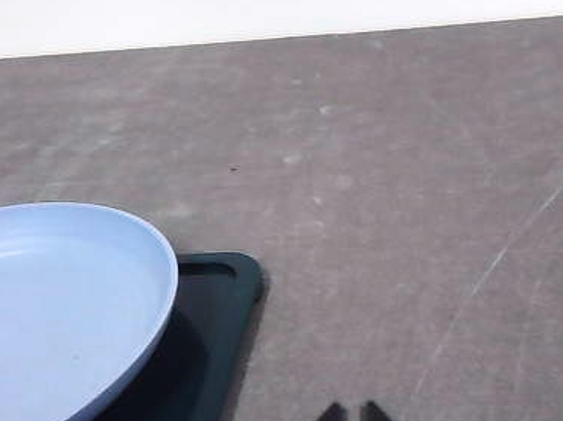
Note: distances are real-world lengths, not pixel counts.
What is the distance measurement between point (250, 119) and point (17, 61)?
0.327 meters

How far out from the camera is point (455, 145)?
456 mm

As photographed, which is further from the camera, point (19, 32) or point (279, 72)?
point (19, 32)

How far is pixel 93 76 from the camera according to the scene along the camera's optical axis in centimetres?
67.3

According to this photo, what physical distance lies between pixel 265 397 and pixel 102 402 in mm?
65

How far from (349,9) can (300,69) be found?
100 millimetres

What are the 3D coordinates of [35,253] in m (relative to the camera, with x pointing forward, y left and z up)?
(0.382, 0.130, -0.023)

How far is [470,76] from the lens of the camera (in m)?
0.558

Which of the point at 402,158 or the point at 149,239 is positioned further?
the point at 402,158

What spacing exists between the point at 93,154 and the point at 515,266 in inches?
12.64

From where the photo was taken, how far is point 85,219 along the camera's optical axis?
1.243ft

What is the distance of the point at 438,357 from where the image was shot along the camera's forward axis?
0.287 metres

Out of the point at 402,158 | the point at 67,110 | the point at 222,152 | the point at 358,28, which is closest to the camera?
the point at 402,158

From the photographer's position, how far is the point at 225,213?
0.421 m

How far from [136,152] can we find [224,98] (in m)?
0.106

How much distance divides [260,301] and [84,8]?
1.576ft

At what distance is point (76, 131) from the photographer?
56.4cm

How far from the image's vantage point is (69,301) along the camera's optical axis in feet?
1.135

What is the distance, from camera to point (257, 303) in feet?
1.115

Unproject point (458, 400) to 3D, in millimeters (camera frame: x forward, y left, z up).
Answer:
(265, -70, -76)

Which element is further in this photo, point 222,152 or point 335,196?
point 222,152

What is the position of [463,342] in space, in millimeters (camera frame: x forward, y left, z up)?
(293, -80, -58)

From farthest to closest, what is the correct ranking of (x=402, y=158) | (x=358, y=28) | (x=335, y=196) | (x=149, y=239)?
(x=358, y=28) > (x=402, y=158) > (x=335, y=196) > (x=149, y=239)
